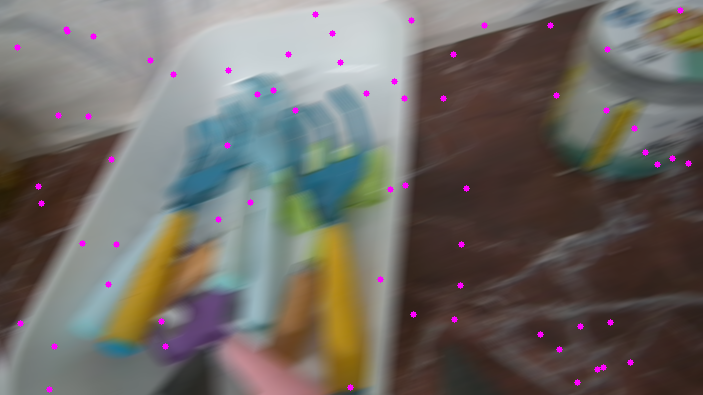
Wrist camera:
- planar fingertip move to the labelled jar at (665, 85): 0.18 m right / 0.05 m up
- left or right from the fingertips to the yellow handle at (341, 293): Right
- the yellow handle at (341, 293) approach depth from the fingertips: 0.10 m
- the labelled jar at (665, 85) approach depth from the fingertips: 0.11 m
